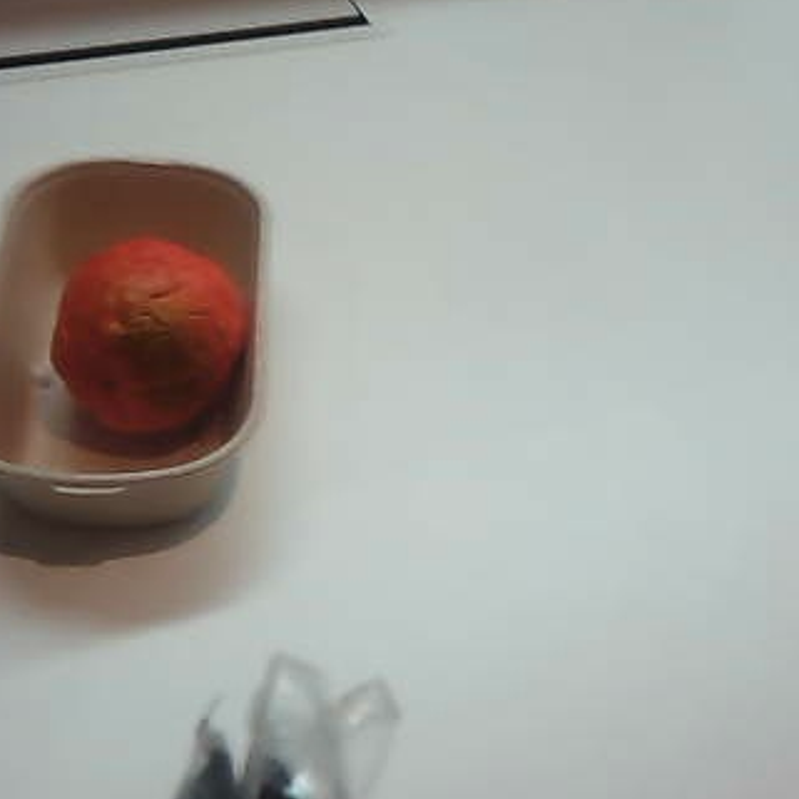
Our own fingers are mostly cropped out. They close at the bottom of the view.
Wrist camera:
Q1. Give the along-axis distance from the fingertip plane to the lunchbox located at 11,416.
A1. 306 millimeters forward.

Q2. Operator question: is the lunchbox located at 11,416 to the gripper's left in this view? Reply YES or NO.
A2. YES

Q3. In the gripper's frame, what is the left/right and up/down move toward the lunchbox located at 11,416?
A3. 126 millimeters left, then 159 millimeters down.

